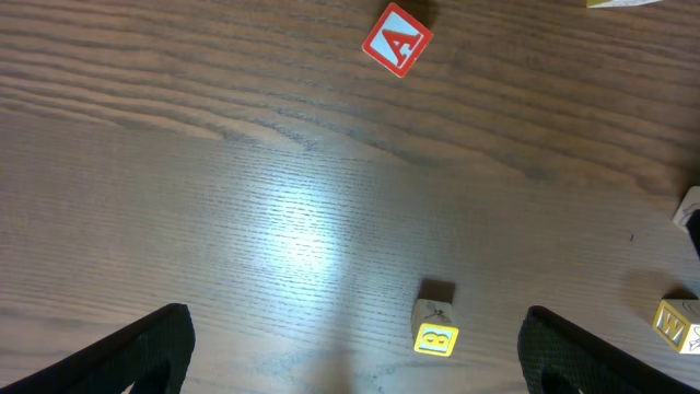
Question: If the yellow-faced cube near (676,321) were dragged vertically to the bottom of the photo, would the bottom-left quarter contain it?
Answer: no

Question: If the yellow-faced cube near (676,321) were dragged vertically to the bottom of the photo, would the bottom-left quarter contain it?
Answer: no

